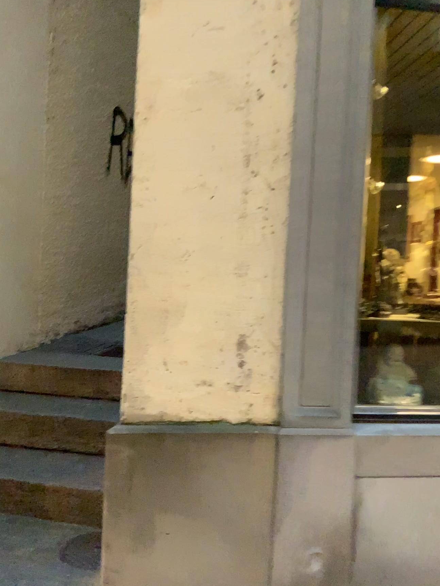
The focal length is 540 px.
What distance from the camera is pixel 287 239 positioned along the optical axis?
1.76 metres

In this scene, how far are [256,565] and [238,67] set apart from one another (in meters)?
1.61

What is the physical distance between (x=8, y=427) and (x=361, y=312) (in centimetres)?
197

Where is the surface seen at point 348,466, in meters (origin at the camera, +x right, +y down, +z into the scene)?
(0.42, 0.57, 1.78)

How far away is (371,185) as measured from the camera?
1790 millimetres

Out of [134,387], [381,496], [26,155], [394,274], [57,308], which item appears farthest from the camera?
[57,308]

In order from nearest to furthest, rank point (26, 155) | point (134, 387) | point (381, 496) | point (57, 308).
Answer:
point (134, 387)
point (381, 496)
point (26, 155)
point (57, 308)

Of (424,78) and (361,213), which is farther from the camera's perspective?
(424,78)

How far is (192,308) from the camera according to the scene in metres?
1.74

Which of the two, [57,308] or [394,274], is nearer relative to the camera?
[394,274]

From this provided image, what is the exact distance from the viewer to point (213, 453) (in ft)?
5.70

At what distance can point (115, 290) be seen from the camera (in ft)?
14.6

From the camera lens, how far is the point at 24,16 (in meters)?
3.05

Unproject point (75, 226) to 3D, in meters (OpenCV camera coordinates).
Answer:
(-1.00, -0.46, 3.76)

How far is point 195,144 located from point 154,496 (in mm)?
1123

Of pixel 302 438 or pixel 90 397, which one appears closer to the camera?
pixel 302 438

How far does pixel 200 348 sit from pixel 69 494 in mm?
1127

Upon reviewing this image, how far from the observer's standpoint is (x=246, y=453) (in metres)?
1.75

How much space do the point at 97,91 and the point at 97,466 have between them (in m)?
2.69

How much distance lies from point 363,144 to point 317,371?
0.76m

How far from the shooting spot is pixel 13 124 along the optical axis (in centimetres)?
306

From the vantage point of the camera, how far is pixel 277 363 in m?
1.78

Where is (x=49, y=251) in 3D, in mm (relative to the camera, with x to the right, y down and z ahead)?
(-1091, -264, 3479)
